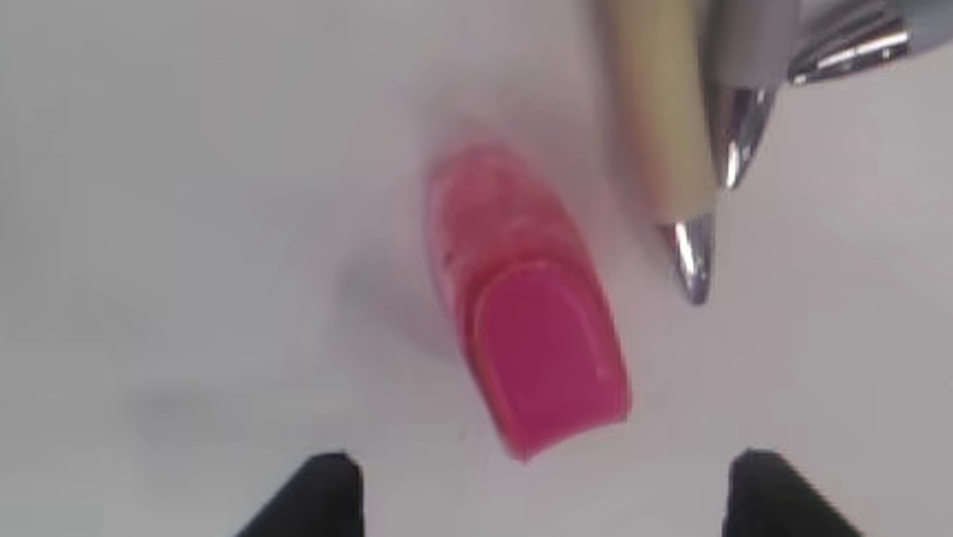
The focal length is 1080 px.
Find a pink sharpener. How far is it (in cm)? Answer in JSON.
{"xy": [513, 267], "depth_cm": 12.7}
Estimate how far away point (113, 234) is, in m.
0.149
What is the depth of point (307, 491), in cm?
10.6
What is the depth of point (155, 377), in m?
0.159
